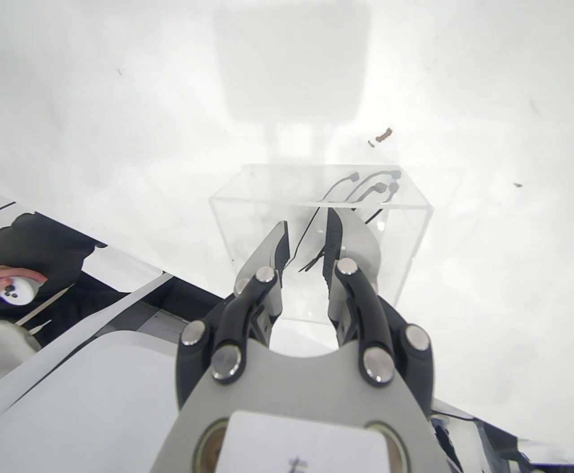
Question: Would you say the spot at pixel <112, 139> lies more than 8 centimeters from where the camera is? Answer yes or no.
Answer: Yes

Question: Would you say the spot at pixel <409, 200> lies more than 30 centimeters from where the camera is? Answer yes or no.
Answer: No

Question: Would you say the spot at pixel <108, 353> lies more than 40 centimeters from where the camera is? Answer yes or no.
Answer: No

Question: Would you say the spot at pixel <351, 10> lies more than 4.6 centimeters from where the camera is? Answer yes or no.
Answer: Yes

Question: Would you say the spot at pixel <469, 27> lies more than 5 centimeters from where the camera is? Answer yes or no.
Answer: Yes

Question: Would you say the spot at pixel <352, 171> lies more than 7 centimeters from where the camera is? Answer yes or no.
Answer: Yes

